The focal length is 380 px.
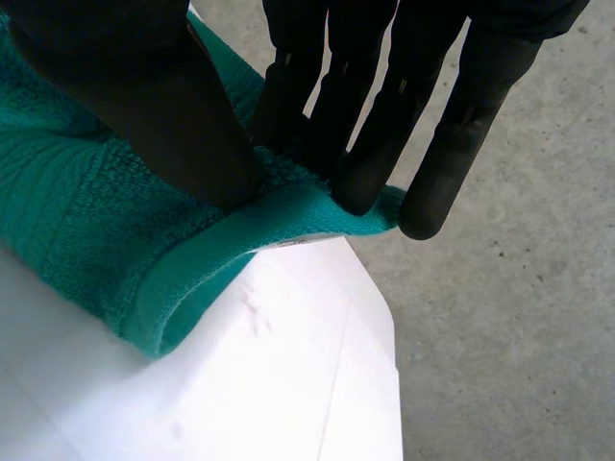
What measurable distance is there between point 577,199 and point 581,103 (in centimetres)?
14.2

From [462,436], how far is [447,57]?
0.693 meters

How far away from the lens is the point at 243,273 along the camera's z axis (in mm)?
308

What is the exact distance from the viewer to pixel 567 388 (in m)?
0.662

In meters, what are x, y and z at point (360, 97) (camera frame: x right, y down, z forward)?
(0.020, -0.047, 0.136)

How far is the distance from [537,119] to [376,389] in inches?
17.85

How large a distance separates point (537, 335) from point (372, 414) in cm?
43.1

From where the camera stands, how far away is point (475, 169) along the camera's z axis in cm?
59.4

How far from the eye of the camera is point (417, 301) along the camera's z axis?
2.213ft

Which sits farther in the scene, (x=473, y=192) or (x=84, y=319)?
(x=473, y=192)

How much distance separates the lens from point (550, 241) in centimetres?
60.1

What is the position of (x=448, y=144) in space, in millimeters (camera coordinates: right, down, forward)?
(45, -26, 117)

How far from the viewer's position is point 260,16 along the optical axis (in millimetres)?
594

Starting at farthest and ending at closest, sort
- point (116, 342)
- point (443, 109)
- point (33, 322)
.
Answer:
1. point (443, 109)
2. point (116, 342)
3. point (33, 322)

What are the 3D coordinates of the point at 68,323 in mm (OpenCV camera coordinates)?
(-103, 42, 164)

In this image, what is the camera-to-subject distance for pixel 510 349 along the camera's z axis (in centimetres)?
66.4

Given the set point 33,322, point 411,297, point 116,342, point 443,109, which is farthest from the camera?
point 411,297

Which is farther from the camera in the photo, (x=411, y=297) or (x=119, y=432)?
(x=411, y=297)

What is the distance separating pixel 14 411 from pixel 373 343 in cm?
41.3

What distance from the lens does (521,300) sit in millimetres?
636

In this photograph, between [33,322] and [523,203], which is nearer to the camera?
[33,322]

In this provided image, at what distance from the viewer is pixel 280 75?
130 mm

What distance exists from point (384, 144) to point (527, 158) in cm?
55.1
